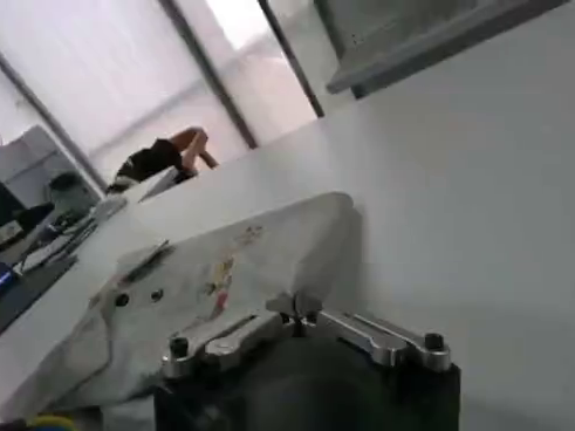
- relative depth point [283, 91] wrt point [395, 200] (cm): 155
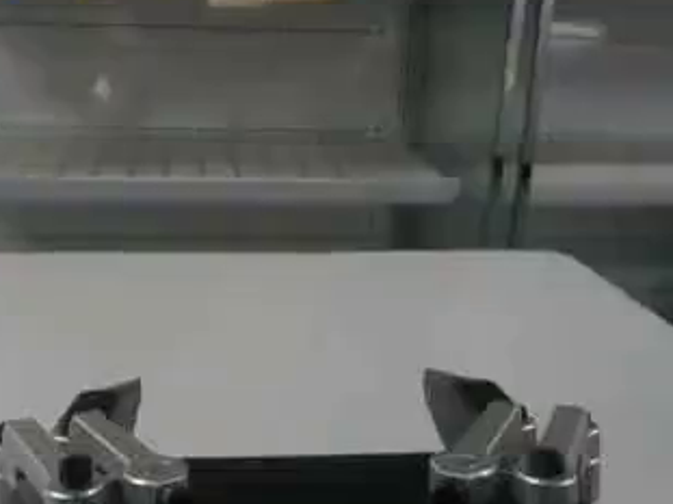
- relative depth point [669, 24] wrt point [334, 342] (cm): 111
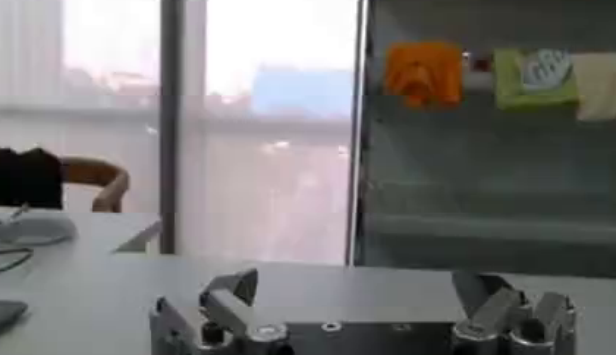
- relative depth point [85, 138] wrt point [541, 179] (cm): 38
